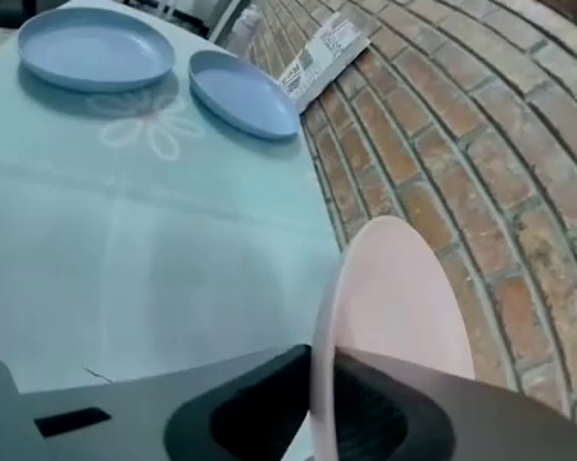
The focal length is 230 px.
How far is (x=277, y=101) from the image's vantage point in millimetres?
533

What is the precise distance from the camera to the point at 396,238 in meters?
0.180

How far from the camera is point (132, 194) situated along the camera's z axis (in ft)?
0.776

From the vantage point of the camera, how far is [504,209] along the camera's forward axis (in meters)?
0.236

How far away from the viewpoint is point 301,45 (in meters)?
0.704

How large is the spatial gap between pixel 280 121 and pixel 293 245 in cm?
31.0

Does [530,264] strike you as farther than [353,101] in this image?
No

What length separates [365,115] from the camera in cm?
44.4

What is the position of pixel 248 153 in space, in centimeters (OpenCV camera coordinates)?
(-7.2, -13.3, 39.3)

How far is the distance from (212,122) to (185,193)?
166mm

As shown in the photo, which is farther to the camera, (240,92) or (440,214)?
(240,92)

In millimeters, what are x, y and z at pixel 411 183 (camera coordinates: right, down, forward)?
(205, -80, 352)

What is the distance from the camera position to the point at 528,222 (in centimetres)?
20.9

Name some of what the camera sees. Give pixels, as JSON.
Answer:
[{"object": "brick wall", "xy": [557, 113]}]

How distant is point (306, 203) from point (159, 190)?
9.95 inches

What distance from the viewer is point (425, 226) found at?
12.89 inches

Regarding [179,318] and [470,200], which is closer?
[179,318]

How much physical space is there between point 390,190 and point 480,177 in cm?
15.2
